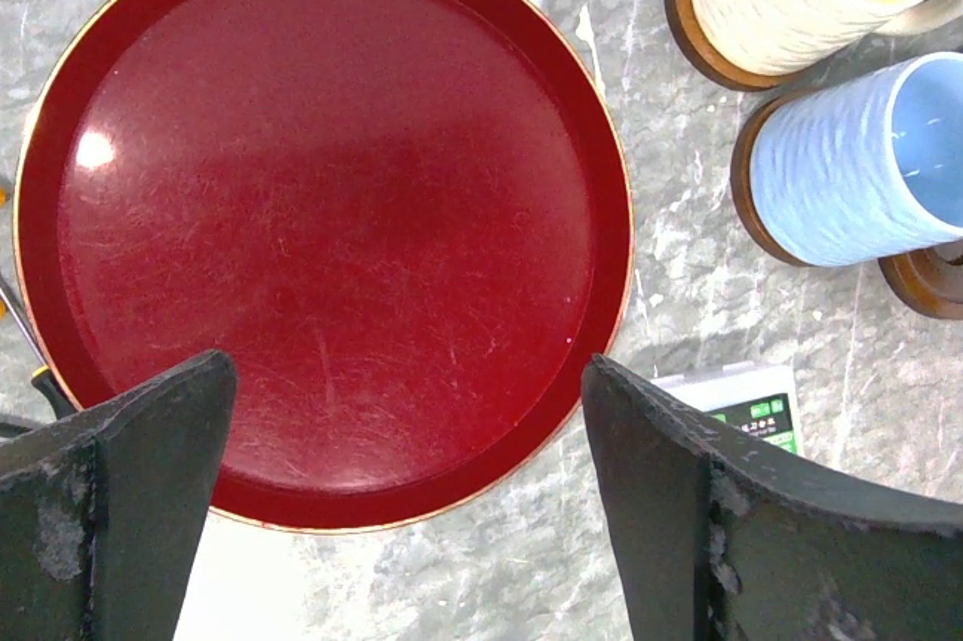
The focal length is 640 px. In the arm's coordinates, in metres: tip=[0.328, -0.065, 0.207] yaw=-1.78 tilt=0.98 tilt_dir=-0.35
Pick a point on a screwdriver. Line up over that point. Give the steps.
Screwdriver: pixel (46, 385)
Where the gripper would land: (346, 348)
Error right in the picture ~ -0.139 m
Error up in the picture ~ -0.018 m
Picture right, in the arm's axes = (cos(yaw), sin(yaw)) = (cos(-1.78), sin(-1.78)) = (-0.208, -0.978)
Picture up, in the arm's axes = (-sin(yaw), cos(yaw)) = (0.978, -0.208)
Move = error right * picture right + error up * picture up = -0.139 * (-0.208, -0.978) + (-0.018) * (0.978, -0.208) = (0.011, 0.140) m
Goal = tip + move = (0.328, -0.065) + (0.011, 0.140) = (0.339, 0.075) m
Length of the move = sqrt(0.011**2 + 0.140**2) = 0.140 m
Already lined up (within 0.02 m)? 0.140 >= 0.02, so no
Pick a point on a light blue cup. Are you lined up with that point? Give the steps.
Light blue cup: pixel (889, 166)
Where the gripper would land: (346, 348)
Error right in the picture ~ 0.239 m
Error up in the picture ~ 0.088 m
Picture right, in the arm's axes = (cos(yaw), sin(yaw)) = (cos(-1.78), sin(-1.78)) = (-0.208, -0.978)
Picture up, in the arm's axes = (-sin(yaw), cos(yaw)) = (0.978, -0.208)
Move = error right * picture right + error up * picture up = 0.239 * (-0.208, -0.978) + 0.088 * (0.978, -0.208) = (0.036, -0.252) m
Goal = tip + move = (0.328, -0.065) + (0.036, -0.252) = (0.364, -0.317) m
Length of the move = sqrt(0.036**2 + (-0.252)**2) = 0.255 m
Lined up (within 0.02 m)? 0.255 >= 0.02, so no
